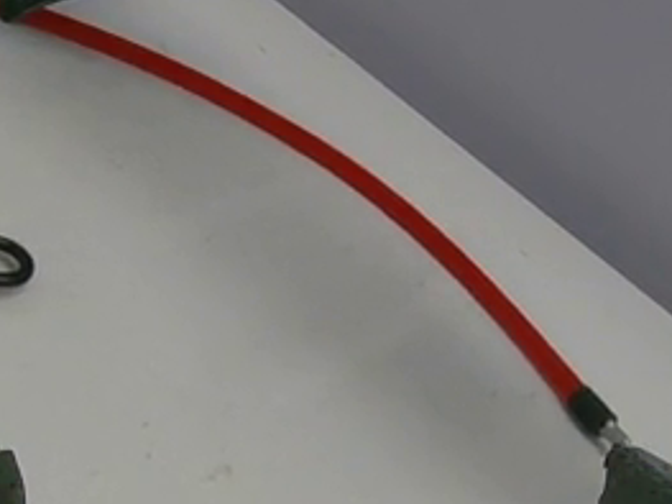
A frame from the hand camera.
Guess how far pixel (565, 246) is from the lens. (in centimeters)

71.5 cm

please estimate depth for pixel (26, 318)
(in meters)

0.430 m

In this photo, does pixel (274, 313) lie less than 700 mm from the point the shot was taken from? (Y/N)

Y

